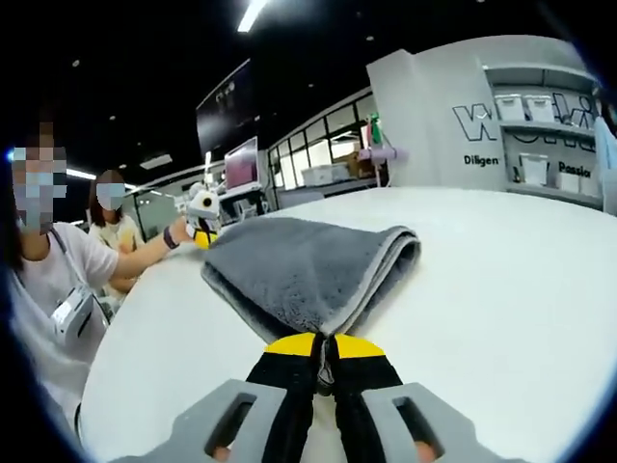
In this image, the depth of the spot at pixel (432, 172) is roughly 2237 mm.
Relative to the camera, the spot at pixel (212, 315) sits at a depth of 190 mm.
As for the spot at pixel (290, 329) and the spot at pixel (217, 384), the farther away is the spot at pixel (290, 329).
Seen from the camera, the spot at pixel (334, 149) lies at a depth of 4435 mm.
The camera is separated from the spot at pixel (366, 157) by 2223 mm.
In this image, the depth of the spot at pixel (331, 221) is roughly 524 mm.
